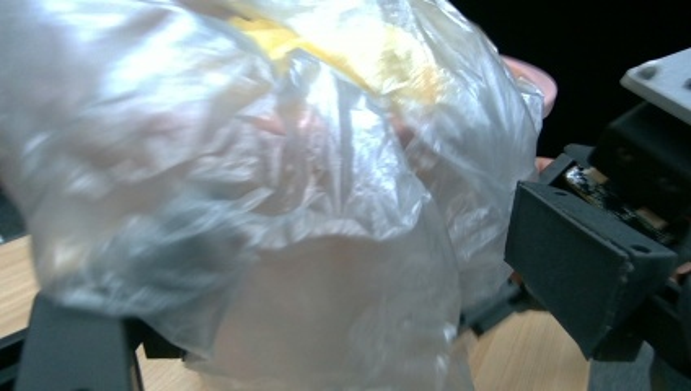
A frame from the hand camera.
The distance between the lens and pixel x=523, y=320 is 374 millimeters.
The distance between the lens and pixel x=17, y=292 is 360 millimeters.
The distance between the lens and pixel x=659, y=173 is 145 millimeters.
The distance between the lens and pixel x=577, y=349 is 344 millimeters.
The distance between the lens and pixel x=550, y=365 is 327 millimeters.
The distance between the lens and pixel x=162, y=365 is 303 millimeters.
